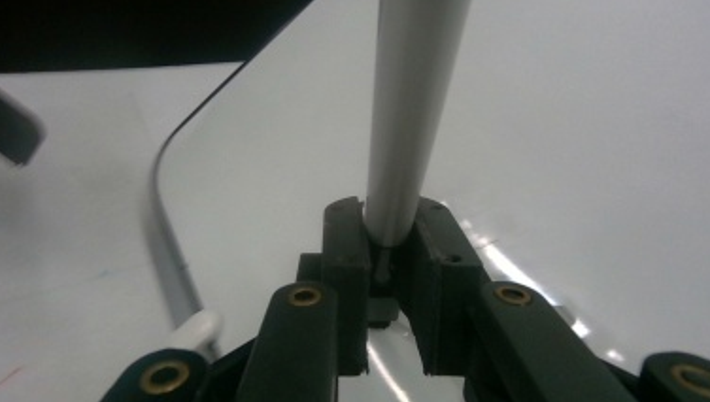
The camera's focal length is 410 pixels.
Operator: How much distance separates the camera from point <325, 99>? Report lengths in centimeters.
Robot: I'd say 18.1 centimeters.
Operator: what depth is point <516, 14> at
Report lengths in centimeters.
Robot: Close to 15.5 centimeters.
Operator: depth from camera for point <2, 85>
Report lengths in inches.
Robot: Point <2, 85> sits about 12.7 inches away.
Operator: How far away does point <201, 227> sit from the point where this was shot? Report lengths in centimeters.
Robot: Maybe 17.9 centimeters.
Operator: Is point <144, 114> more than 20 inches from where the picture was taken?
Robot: nope
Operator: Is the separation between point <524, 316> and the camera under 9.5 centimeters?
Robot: yep
